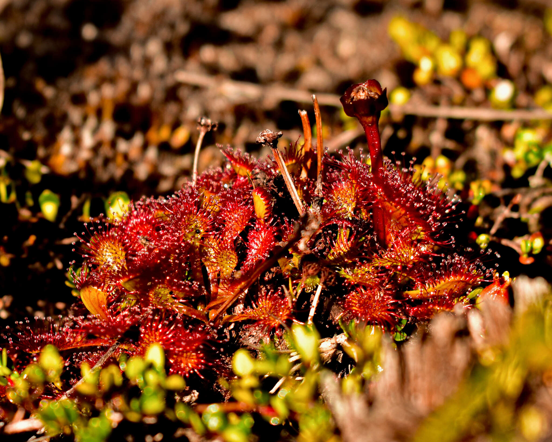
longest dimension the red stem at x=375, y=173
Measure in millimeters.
14 millimeters.

